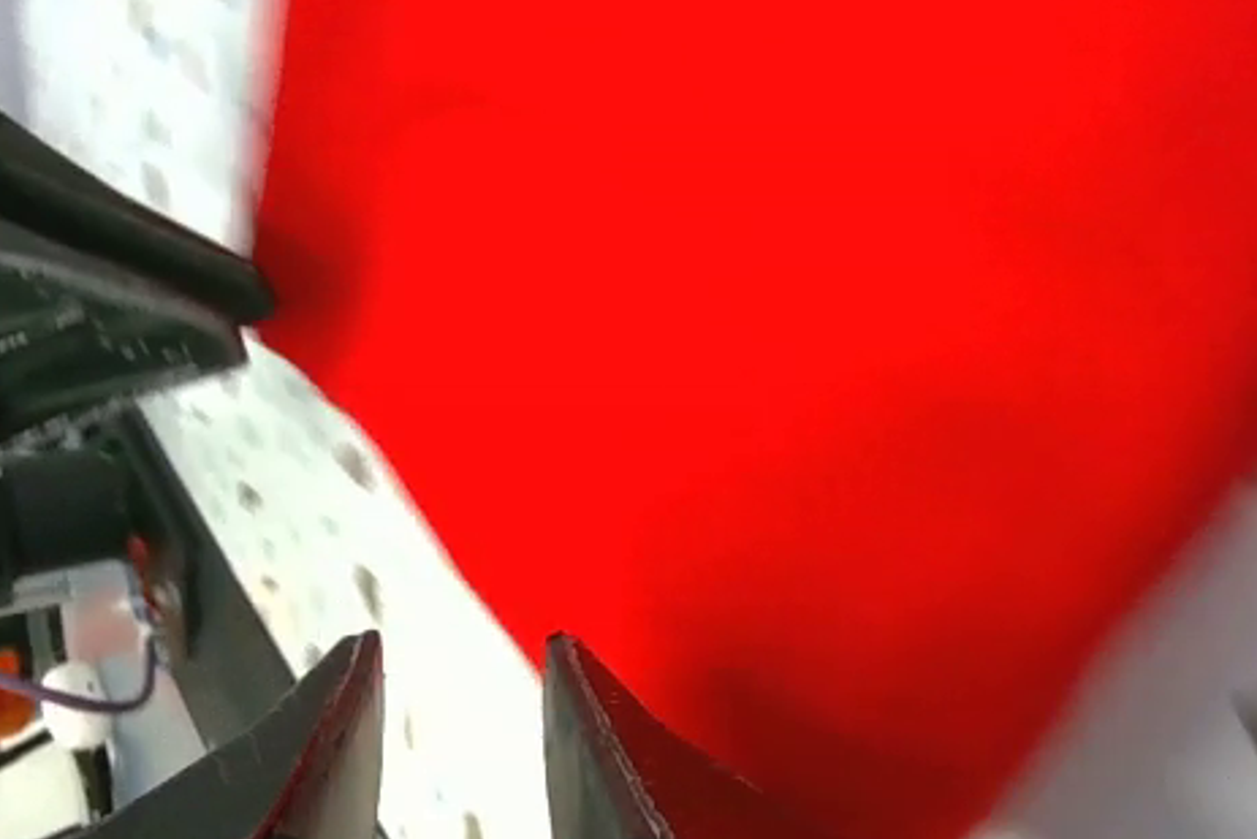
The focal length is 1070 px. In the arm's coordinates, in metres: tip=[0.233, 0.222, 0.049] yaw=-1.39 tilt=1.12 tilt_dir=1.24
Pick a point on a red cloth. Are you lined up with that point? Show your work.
Red cloth: at (794, 256)
Going straight down, the gripper lands at: (724, 585)
Error right in the image ≈ 0.004 m
Error up in the image ≈ 0.052 m
Image right, in the arm's axes = (cos(yaw), sin(yaw)) = (cos(-1.39), sin(-1.39)) = (0.180, -0.984)
Image up, in the arm's axes = (-sin(yaw), cos(yaw)) = (0.984, 0.180)
Move = error right × image right + error up × image up = 0.004 × (0.180, -0.984) + 0.052 × (0.984, 0.180) = (0.052, 0.005) m
Target = tip + move = (0.233, 0.222) + (0.052, 0.005) = (0.285, 0.227) m
Length of the move = √(0.052² + 0.005²) = 0.052 m
Lined up (within 0.02 m)? 0.052 ≥ 0.02, so no
